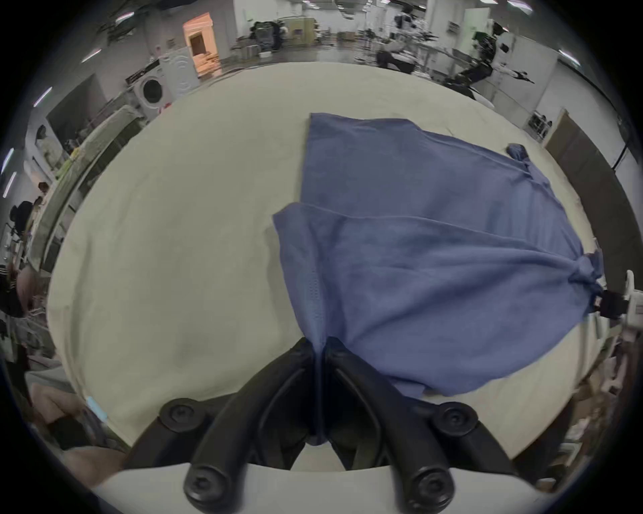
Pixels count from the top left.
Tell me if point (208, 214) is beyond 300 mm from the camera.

no

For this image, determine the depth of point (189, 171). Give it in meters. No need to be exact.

0.21 m

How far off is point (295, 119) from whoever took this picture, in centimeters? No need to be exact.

25 cm

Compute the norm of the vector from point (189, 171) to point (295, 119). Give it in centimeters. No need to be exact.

18 cm

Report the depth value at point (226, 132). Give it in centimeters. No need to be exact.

26 cm

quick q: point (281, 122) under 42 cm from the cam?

yes

